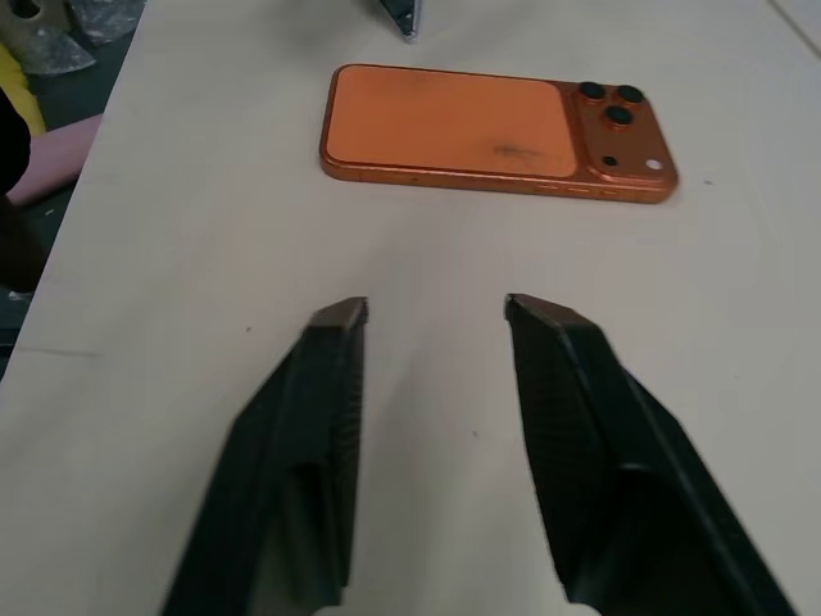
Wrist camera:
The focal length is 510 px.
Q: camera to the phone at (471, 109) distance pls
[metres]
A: 0.223 metres
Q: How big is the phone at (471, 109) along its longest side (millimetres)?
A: 150 millimetres
